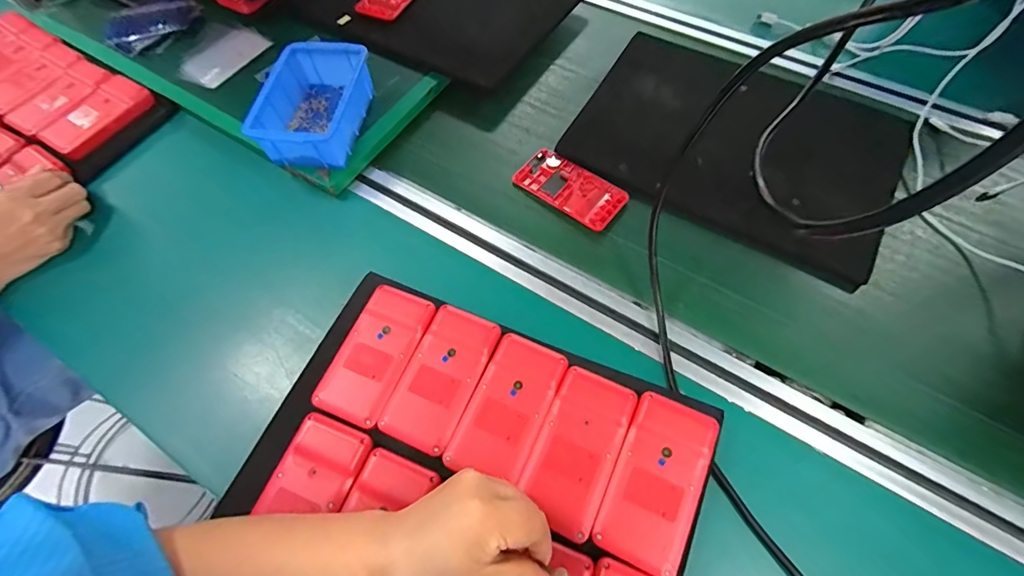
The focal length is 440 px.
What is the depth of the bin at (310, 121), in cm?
49.8
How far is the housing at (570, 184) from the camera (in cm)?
48.9
